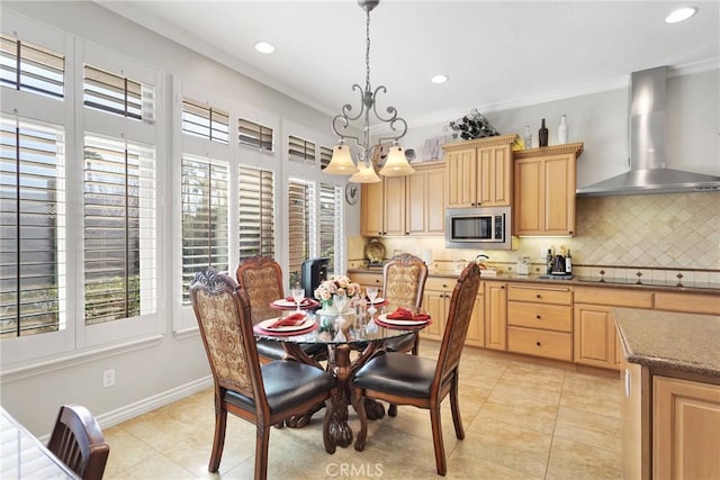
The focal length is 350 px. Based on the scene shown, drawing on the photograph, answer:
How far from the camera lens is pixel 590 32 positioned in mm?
2754

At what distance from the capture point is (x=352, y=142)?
16.5 feet

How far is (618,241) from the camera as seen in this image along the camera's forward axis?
3695 millimetres

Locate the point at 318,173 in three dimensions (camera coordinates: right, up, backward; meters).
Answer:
(-0.50, 0.81, -4.27)

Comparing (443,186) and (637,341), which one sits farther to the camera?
(443,186)

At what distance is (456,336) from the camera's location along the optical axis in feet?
6.65

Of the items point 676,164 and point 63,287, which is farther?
point 676,164

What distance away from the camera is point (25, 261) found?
2.00m

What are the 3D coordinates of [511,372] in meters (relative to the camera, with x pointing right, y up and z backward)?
(1.50, -1.31, -3.48)

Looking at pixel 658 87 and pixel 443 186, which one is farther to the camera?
pixel 443 186

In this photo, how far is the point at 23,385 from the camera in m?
2.03

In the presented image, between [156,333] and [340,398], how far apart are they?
1.51m

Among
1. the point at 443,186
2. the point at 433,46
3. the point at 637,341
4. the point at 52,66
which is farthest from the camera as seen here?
the point at 443,186

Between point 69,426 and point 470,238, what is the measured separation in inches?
155

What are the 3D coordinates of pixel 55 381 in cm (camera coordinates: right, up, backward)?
(-187, -87, -216)

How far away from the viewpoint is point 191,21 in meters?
2.63

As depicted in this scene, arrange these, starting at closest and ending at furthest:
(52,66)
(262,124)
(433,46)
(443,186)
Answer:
(52,66) → (433,46) → (262,124) → (443,186)

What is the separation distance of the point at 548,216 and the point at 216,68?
360 centimetres

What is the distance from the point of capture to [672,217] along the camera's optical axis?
3.45m

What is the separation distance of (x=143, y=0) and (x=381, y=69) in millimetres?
1956

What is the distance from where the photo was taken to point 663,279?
3490mm

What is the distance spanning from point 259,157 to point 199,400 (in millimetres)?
2221

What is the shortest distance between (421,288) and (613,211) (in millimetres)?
2361
